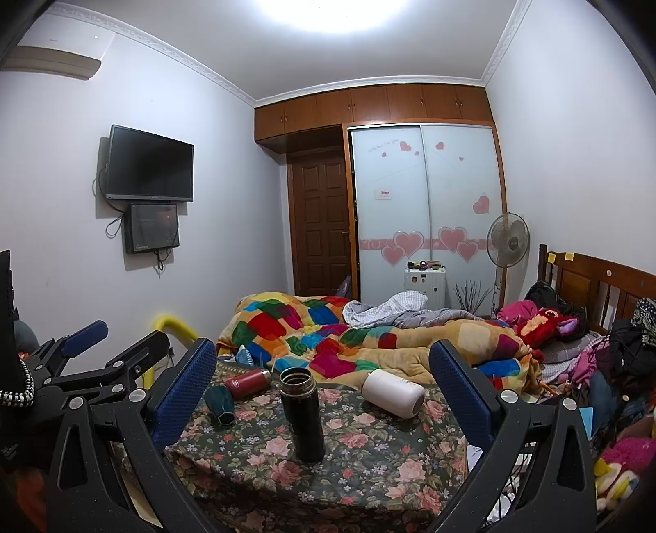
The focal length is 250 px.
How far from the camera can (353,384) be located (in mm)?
758

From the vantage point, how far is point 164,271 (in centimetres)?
143.9

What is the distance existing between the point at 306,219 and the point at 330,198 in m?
0.41

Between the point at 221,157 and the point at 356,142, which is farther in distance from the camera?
the point at 356,142

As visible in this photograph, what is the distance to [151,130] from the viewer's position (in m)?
1.20

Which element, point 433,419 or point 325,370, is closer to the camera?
point 433,419

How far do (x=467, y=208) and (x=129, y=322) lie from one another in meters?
2.76

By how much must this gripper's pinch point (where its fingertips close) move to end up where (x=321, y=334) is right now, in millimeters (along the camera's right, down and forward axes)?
(5, 256, 1026)

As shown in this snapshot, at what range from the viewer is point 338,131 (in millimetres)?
2398

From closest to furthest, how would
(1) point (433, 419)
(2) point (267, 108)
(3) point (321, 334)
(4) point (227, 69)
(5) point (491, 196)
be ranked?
(1) point (433, 419), (3) point (321, 334), (4) point (227, 69), (5) point (491, 196), (2) point (267, 108)

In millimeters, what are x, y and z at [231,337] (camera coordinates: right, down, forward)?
(-419, 313, 1119)

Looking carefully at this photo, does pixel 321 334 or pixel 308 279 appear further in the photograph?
pixel 308 279

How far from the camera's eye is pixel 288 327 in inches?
44.88

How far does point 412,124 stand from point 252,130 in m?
1.69

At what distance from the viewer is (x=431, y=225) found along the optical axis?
84.90 inches

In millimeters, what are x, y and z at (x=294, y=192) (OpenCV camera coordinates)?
(-318, -1013, 3133)

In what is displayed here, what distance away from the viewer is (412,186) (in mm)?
2157

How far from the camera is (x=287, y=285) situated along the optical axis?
10.942 feet

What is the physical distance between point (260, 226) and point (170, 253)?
1306 mm

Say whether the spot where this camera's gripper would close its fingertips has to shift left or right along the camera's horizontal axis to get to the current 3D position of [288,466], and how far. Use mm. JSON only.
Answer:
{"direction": "left", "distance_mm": 61}

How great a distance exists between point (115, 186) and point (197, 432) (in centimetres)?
126.1

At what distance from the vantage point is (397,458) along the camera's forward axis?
36.7 cm

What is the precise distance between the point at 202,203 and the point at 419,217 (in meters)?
1.89

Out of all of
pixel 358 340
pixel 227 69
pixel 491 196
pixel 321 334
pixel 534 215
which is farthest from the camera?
pixel 491 196

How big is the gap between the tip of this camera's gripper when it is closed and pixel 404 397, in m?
0.43

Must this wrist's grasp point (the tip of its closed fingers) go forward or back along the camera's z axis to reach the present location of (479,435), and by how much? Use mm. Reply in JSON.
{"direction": "back", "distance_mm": 57}

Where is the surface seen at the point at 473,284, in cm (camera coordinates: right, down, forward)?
(143.8, 12.6, 206.5)
